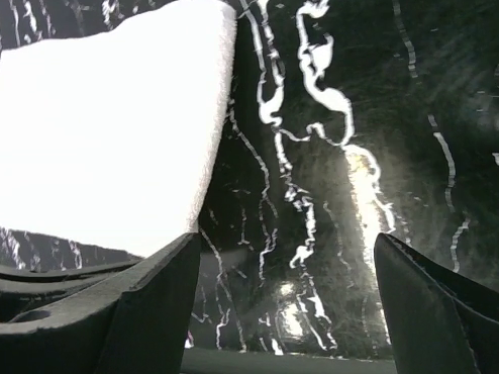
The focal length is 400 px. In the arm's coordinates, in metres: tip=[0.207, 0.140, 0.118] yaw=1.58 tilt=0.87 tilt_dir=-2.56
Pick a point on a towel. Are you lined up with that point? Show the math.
Towel: pixel (130, 104)
Where the gripper would land if lowered straight down: (383, 198)
Offset right in the picture ~ -0.197 m
Offset up in the picture ~ 0.061 m
Picture right, in the arm's axes = (cos(yaw), sin(yaw)) = (cos(1.58), sin(1.58)) = (-0.009, 1.000)
Picture up, in the arm's axes = (-sin(yaw), cos(yaw)) = (-1.000, -0.009)
Move = offset right * picture right + offset up * picture up = -0.197 * (-0.009, 1.000) + 0.061 * (-1.000, -0.009) = (-0.059, -0.198) m
New position = tip + move = (0.207, 0.140) + (-0.059, -0.198) = (0.148, -0.058) m
Distance to move = sqrt((-0.059)**2 + (-0.198)**2) = 0.207 m
Lined up (within 0.02 m)? 0.207 >= 0.02, so no
